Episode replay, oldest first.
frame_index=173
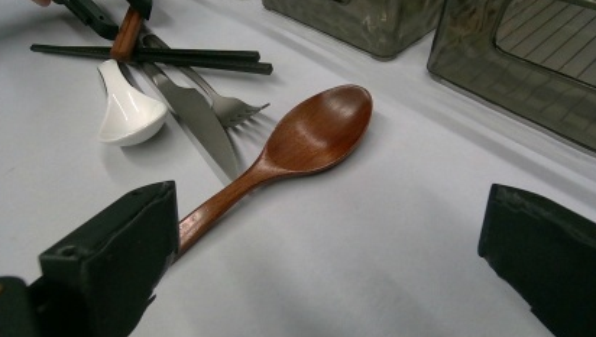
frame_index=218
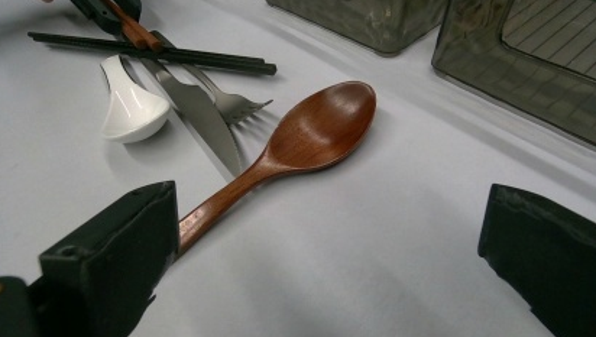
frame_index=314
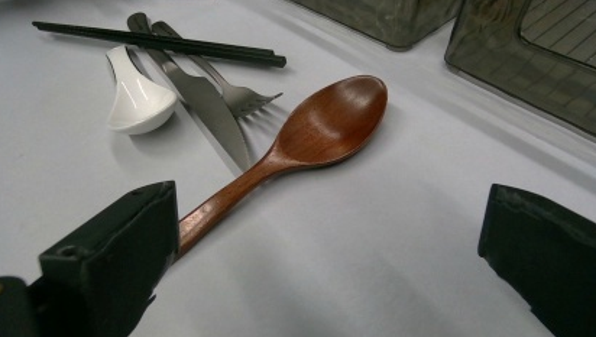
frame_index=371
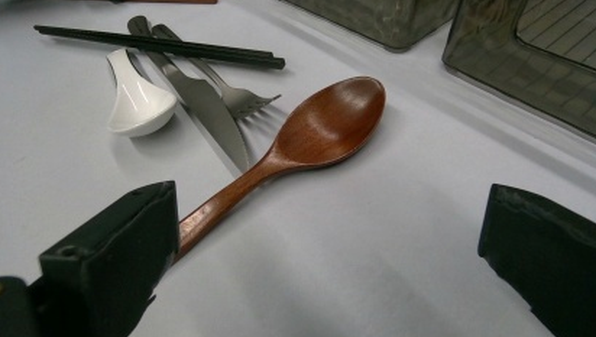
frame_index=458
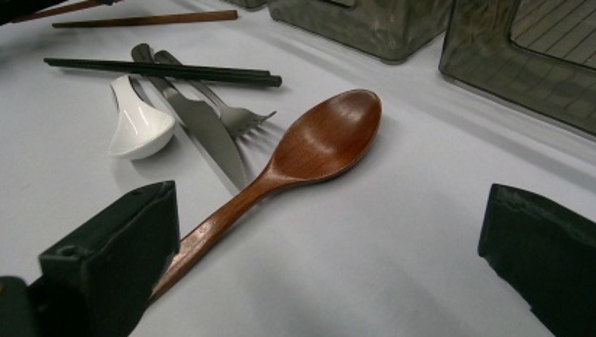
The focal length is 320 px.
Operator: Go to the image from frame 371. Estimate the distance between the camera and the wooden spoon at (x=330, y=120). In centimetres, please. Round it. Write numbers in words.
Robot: sixteen centimetres
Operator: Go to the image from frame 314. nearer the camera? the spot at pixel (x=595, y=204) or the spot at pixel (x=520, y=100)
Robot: the spot at pixel (x=595, y=204)
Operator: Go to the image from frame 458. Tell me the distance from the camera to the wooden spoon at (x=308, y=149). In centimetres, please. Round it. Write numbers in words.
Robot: sixteen centimetres
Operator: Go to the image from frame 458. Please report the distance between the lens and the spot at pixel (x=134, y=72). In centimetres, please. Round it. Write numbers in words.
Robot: twenty-six centimetres
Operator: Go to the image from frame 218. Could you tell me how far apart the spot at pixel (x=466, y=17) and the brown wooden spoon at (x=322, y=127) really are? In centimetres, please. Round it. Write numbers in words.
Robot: ten centimetres
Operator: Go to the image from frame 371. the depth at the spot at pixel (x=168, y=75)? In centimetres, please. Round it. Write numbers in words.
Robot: twenty-two centimetres
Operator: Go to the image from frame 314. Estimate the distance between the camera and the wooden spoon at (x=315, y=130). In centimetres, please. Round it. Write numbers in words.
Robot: sixteen centimetres
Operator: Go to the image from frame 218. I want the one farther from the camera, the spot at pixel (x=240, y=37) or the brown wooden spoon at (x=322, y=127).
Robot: the spot at pixel (x=240, y=37)
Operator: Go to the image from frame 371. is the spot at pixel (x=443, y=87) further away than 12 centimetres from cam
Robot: yes
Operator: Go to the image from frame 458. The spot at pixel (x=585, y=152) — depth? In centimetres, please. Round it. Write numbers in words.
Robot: fifteen centimetres
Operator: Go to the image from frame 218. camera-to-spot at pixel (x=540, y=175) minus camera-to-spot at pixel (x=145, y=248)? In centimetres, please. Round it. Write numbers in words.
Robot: eight centimetres
